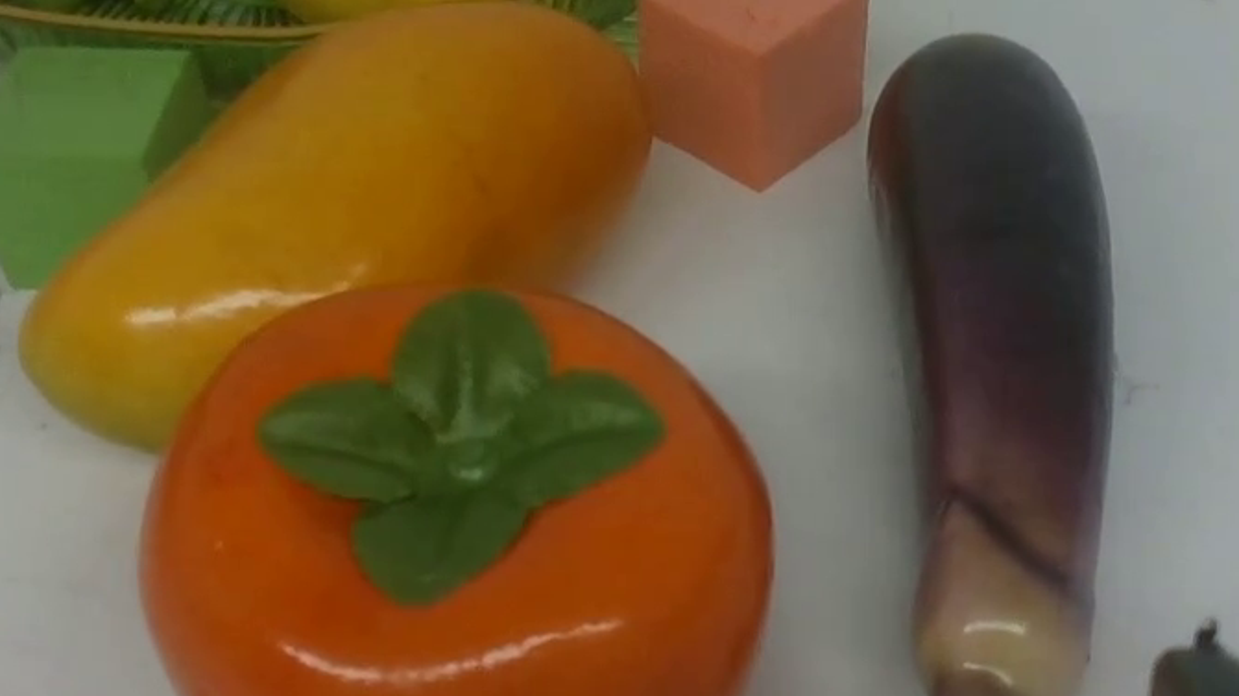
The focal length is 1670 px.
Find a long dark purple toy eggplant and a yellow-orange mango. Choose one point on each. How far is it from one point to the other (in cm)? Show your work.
Long dark purple toy eggplant: pixel (994, 281), depth ≈ 28.1 cm
Yellow-orange mango: pixel (348, 209), depth ≈ 27.3 cm
Offset in the image plane ≈ 10.7 cm
Depth offset = 28.1 - 27.3 = 0.8 cm
Distance = sqrt(offset in the image plane^2 + depth offset^2) = sqrt(10.7^2 + 0.8^2) = 10.7 cm
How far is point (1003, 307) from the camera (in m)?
0.28
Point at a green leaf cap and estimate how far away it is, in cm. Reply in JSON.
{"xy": [458, 576], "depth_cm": 20.8}
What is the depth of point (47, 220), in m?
0.32
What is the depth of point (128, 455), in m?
0.30
